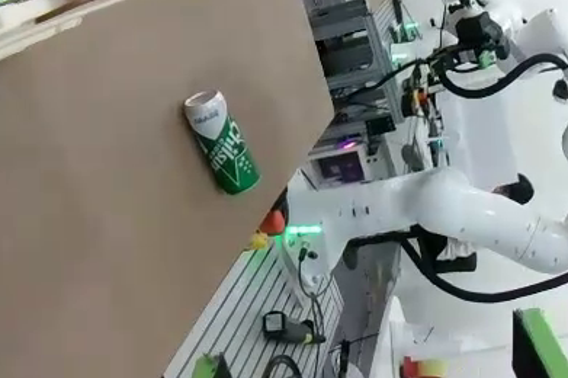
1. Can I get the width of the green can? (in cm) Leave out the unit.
5.6
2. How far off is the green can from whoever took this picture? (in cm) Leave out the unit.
63.9
